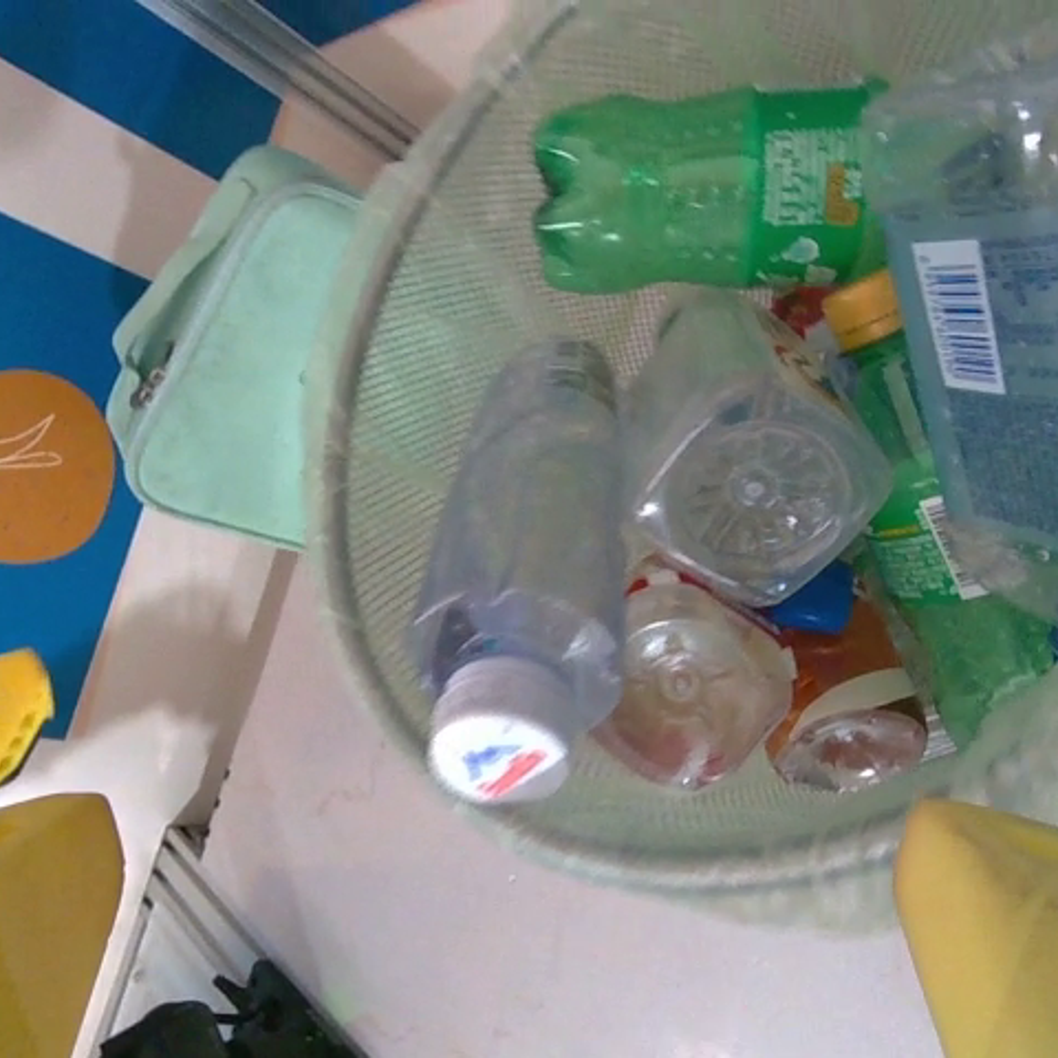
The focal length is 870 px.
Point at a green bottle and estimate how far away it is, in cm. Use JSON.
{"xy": [699, 186], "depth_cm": 25.3}
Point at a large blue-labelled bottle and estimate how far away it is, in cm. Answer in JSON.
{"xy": [1052, 375], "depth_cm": 16.4}
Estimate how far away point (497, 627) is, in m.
0.199
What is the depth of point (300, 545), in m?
0.685
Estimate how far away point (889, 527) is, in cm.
25.3
